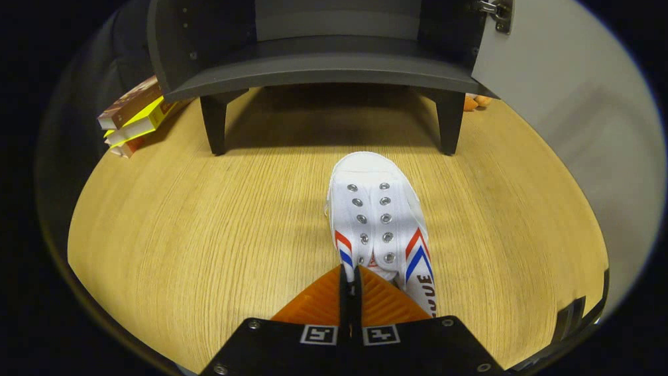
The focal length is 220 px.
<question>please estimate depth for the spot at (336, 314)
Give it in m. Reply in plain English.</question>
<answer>0.09 m.</answer>
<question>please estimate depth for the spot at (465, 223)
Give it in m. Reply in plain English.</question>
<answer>0.18 m.</answer>
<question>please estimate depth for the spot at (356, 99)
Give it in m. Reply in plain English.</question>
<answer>0.34 m.</answer>
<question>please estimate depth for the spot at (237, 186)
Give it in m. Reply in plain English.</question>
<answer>0.23 m.</answer>
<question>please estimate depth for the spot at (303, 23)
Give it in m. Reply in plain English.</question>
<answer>0.30 m.</answer>
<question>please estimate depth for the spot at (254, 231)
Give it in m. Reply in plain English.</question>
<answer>0.19 m.</answer>
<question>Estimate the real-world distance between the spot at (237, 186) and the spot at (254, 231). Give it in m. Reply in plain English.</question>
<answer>~0.07 m</answer>
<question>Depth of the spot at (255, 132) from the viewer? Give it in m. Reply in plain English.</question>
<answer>The depth is 0.30 m.</answer>
